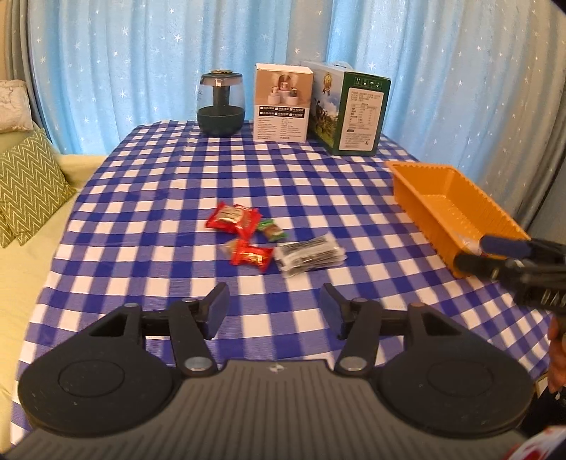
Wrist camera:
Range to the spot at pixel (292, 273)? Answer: The estimated depth of the spot at pixel (292, 273) from the camera is 12.5 inches.
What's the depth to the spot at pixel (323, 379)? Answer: From the viewpoint of this photo, the spot at pixel (323, 379) is 2.1 inches away.
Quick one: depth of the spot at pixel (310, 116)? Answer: The distance between the lens and the spot at pixel (310, 116) is 26.5 inches.
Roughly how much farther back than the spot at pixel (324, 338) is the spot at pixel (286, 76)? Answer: From the camera, the spot at pixel (286, 76) is more distant than the spot at pixel (324, 338) by 11.1 inches.
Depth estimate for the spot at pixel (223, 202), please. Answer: In this image, the depth of the spot at pixel (223, 202) is roughly 15.2 inches.
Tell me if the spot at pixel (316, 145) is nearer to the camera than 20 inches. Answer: no
